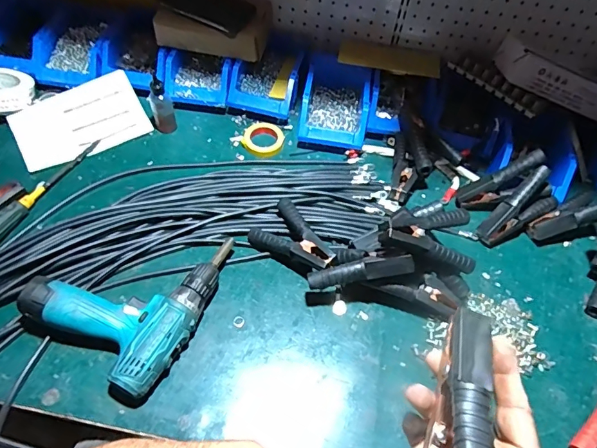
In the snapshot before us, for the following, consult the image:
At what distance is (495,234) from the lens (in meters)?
0.674

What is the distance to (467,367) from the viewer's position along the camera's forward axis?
31.1 centimetres

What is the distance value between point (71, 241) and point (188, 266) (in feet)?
0.559

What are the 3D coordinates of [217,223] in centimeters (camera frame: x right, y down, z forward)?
(-12.3, -0.1, 67.0)

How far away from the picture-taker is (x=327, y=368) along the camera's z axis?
0.560 m

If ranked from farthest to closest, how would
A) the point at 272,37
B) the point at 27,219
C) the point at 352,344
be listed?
1. the point at 272,37
2. the point at 27,219
3. the point at 352,344

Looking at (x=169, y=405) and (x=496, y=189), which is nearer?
(x=169, y=405)

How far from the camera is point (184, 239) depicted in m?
0.655

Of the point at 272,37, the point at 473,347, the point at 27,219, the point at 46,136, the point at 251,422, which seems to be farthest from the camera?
the point at 272,37

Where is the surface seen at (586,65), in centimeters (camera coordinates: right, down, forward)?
(52.7, -28.9, 81.1)

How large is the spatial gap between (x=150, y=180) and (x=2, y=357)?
32.1cm

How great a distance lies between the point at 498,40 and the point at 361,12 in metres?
0.254

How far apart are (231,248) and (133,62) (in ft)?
1.516

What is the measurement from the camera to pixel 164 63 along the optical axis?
0.789m

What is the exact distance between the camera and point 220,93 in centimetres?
80.2

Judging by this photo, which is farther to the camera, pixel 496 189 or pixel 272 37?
pixel 272 37

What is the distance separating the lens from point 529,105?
729mm

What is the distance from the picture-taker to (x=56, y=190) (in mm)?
692

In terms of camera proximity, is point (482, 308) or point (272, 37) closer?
point (482, 308)

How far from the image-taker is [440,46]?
2.734 ft

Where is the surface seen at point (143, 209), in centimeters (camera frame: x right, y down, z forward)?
(-24.0, -2.2, 67.9)

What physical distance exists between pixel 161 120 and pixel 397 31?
46.5 cm

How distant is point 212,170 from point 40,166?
283mm
